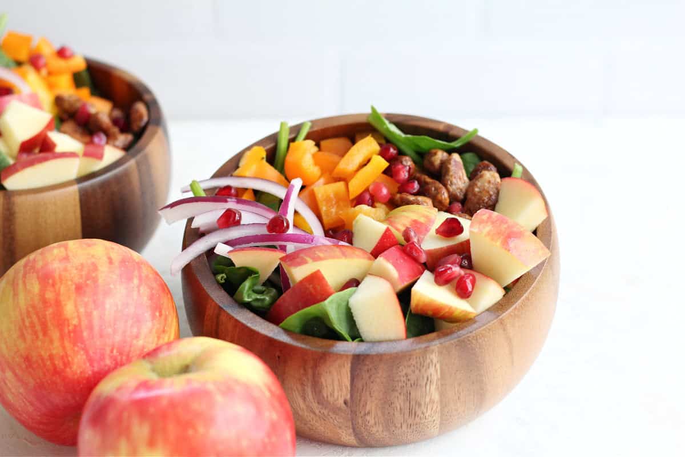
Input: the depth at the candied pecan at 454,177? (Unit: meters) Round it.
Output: about 0.63 meters
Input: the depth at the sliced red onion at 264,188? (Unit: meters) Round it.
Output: about 0.62 meters
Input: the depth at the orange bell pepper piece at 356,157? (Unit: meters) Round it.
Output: about 0.64 meters
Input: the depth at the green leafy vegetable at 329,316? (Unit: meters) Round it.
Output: about 0.55 meters
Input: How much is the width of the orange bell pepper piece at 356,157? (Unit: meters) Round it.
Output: about 0.01 meters
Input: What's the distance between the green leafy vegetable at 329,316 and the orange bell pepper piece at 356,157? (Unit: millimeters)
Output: about 122 millimeters
